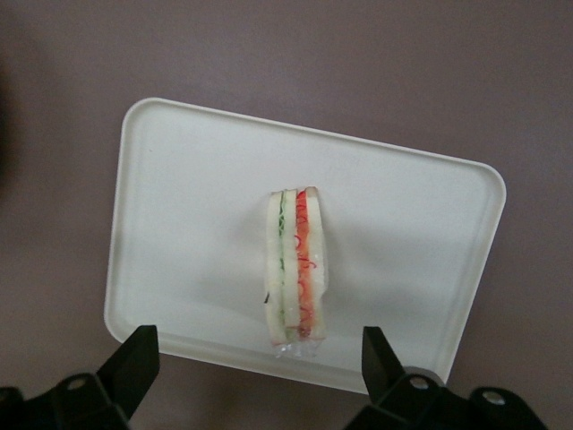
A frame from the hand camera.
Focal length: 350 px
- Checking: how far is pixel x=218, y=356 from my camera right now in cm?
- Roughly 38.9 centimeters from the viewpoint.
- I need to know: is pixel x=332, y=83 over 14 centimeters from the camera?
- yes
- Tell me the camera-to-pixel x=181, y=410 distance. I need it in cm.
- It's 40.7 centimeters away.
